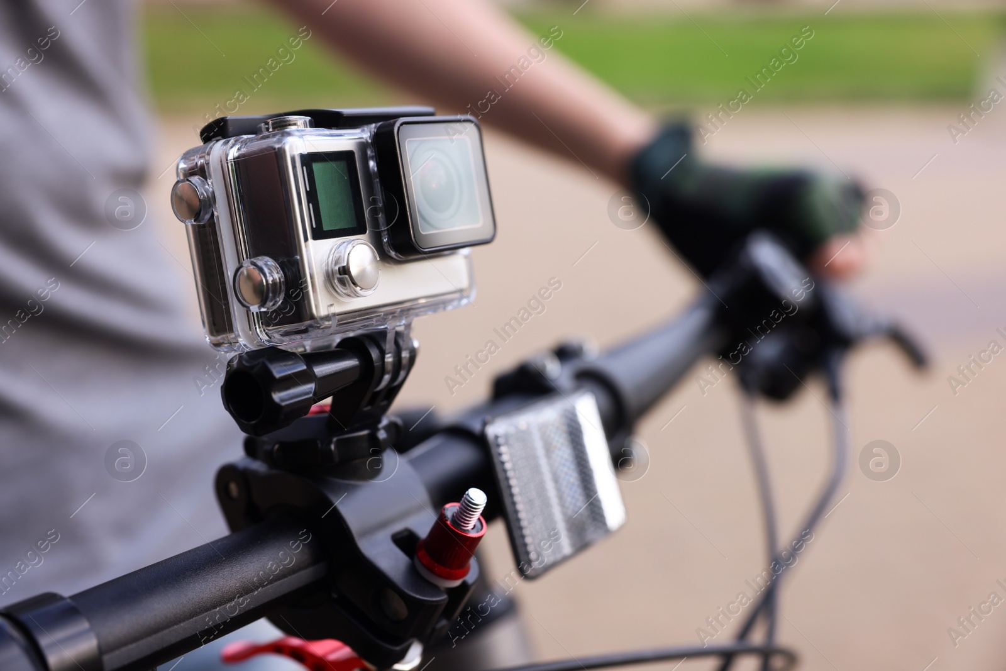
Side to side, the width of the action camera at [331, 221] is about 2.8 inches.
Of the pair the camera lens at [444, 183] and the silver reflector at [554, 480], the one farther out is the silver reflector.
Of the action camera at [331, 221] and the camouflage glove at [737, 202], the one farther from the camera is the camouflage glove.
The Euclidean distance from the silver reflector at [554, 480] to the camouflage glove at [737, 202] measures 10.4 inches.
